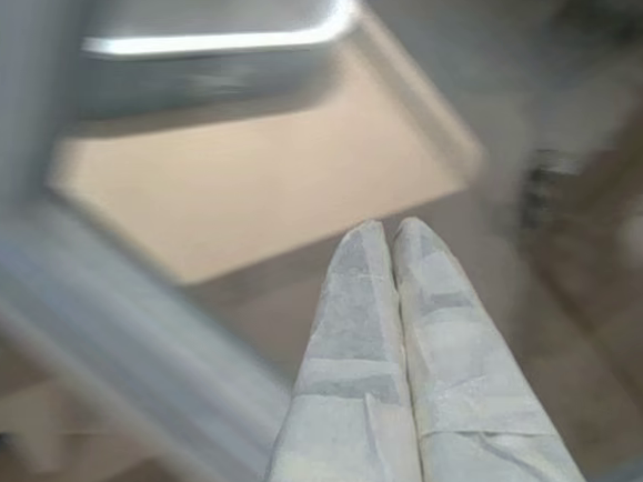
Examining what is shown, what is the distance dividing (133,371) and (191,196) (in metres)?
0.199

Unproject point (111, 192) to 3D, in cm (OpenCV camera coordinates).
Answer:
(-13.4, -3.1, 46.6)

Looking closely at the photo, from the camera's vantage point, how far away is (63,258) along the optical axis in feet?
1.063

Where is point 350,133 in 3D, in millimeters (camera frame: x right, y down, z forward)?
(25, -90, 620)

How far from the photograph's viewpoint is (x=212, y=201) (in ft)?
1.648

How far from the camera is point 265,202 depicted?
20.68 inches

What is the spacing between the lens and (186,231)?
0.476 metres

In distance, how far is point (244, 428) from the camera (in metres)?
0.323

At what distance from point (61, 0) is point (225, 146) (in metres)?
0.289

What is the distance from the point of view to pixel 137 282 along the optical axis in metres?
0.335

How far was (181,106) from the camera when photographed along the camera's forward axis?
1.766 ft

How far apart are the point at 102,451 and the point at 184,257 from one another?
497 millimetres

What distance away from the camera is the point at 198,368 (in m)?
0.324

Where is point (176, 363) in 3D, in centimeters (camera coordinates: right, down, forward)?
(-6.5, 5.5, 32.2)

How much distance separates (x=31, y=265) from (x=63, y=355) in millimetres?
43

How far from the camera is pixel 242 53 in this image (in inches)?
21.10
